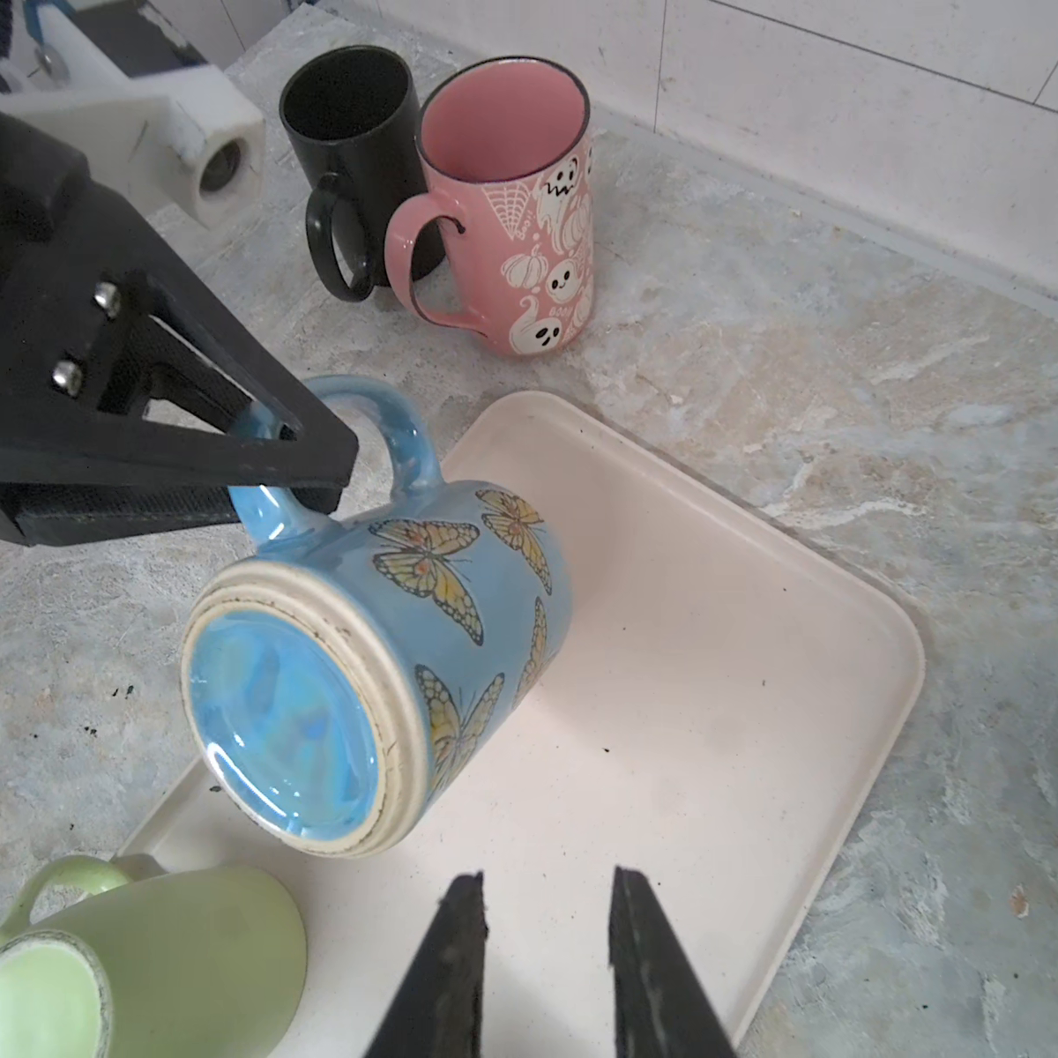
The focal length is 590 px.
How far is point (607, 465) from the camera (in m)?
0.349
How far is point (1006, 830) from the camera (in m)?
0.269
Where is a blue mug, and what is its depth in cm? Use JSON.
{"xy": [371, 659], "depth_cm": 14.1}
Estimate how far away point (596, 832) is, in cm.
28.2
